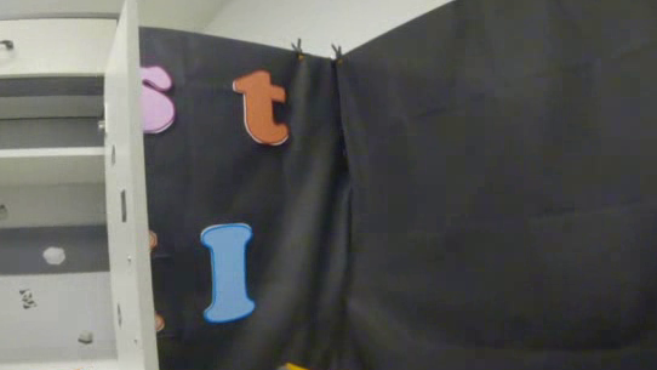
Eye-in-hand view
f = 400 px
> Work out how far the spot at pixel (279, 204) is from the camera's viewpoint. Report lengths in cm.
121.7cm.
> Work out how far the spot at pixel (404, 300) is from the camera's viewpoint. Report lengths in cm.
118.4cm.
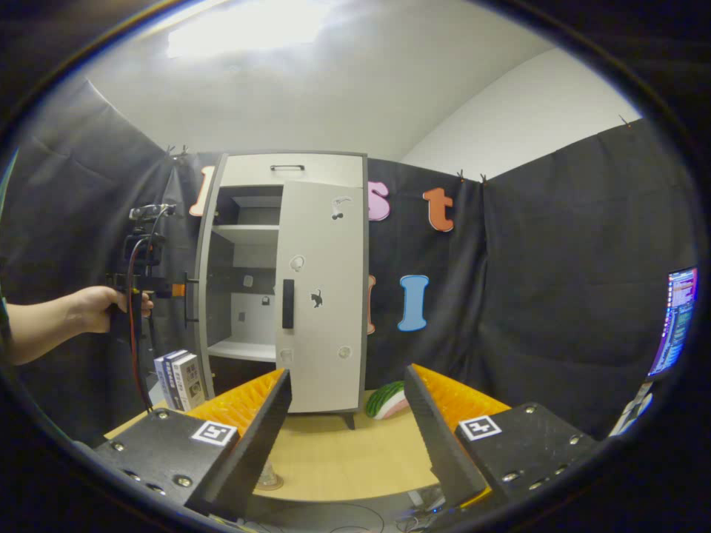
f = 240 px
> Work out how far the spot at pixel (300, 260) is from the camera's viewpoint. Report lengths in cm.
67.7cm.
> Work out how far the spot at pixel (512, 291) is from the camera's viewpoint. Report lengths in cm.
107.3cm.
